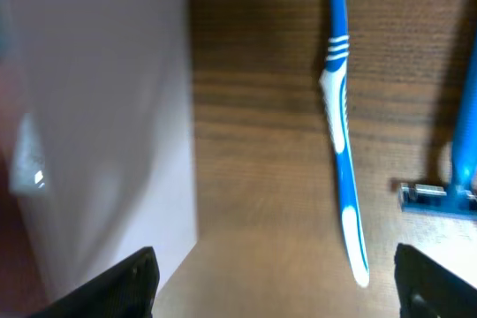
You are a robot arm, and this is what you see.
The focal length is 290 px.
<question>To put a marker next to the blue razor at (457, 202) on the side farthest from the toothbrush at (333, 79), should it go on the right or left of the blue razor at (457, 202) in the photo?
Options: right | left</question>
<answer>right</answer>
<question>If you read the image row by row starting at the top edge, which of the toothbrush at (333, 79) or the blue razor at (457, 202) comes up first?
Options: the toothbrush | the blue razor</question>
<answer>the toothbrush</answer>
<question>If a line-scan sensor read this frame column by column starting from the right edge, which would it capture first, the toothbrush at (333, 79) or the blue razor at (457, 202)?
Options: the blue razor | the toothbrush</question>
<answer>the blue razor</answer>
